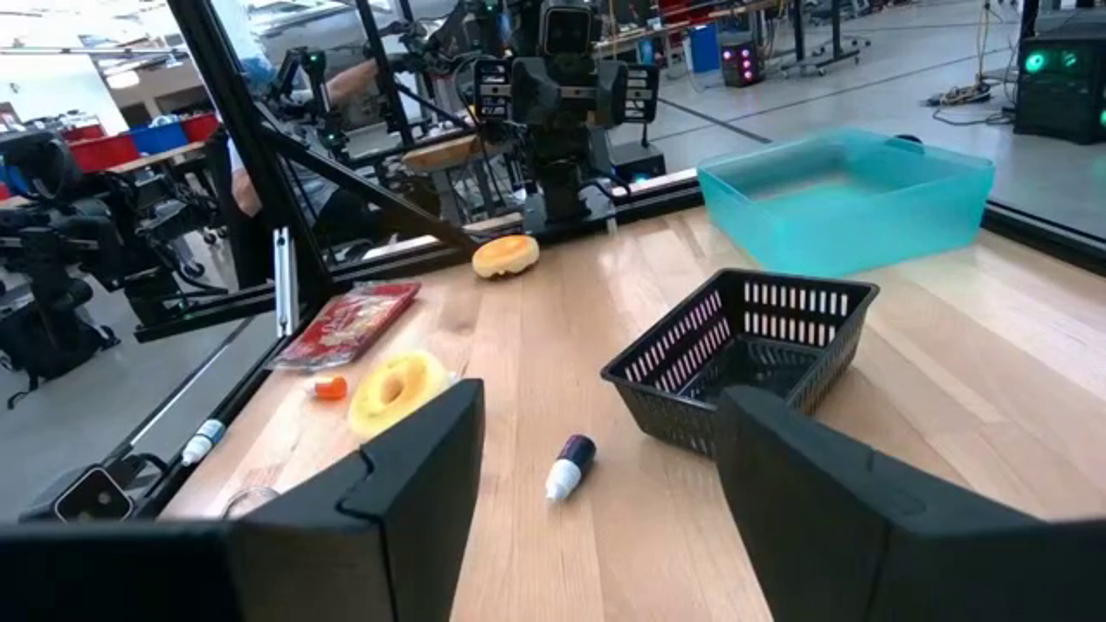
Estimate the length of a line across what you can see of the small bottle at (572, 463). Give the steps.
Actual size ≈ 4.3 cm
Edges: (552, 499), (587, 437)
Apparent size = √((587 - 552)² + (499 - 437)²) = 71 px
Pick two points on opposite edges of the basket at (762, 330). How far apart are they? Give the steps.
Actual size ≈ 16.1 cm
Edges: (652, 434), (839, 280)
Apparent size = √((839 - 652)² + (434 - 280)²) = 242 px
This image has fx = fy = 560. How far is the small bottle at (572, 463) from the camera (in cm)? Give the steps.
Depth = focal length · actual size / apparent size = 560 · 4.3 / 71 = 33.9 cm
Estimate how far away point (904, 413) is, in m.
0.323
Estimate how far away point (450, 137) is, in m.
2.019
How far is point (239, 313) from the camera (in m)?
0.795
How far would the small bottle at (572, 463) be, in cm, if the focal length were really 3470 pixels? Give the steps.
Depth = focal length · actual size / apparent size = 3470 · 4.3 / 71 = 210.2 cm
